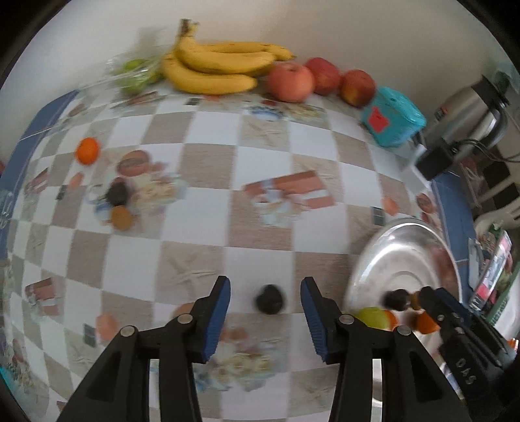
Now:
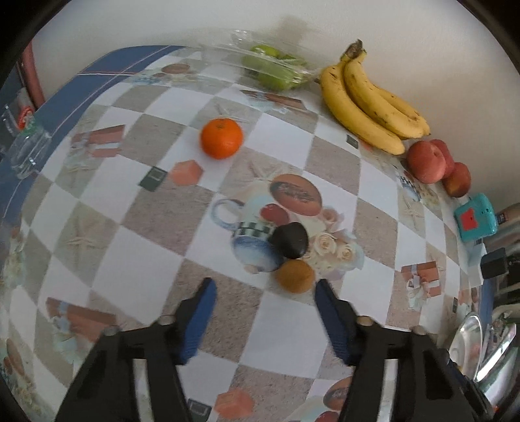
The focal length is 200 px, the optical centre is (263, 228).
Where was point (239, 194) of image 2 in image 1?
[99, 180]
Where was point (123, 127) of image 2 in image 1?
[47, 169]
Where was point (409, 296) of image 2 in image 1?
[262, 212]
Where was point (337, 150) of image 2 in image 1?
[172, 115]
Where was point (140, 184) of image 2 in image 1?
[56, 198]
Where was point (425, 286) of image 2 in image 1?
[295, 199]
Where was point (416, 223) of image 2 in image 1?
[271, 141]
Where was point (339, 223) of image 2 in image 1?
[164, 170]
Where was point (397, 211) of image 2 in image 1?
[236, 137]
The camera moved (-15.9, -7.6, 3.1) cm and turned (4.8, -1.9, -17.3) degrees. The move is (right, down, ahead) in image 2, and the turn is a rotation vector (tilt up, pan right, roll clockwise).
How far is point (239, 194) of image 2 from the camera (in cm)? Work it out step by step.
Match in image 1: (99, 180)
Lens distortion: too large to triangulate
Depth ≈ 17.1 cm
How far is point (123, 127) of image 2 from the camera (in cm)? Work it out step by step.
Match in image 1: (47, 169)
Lens distortion: too large to triangulate
Depth ≈ 16.6 cm
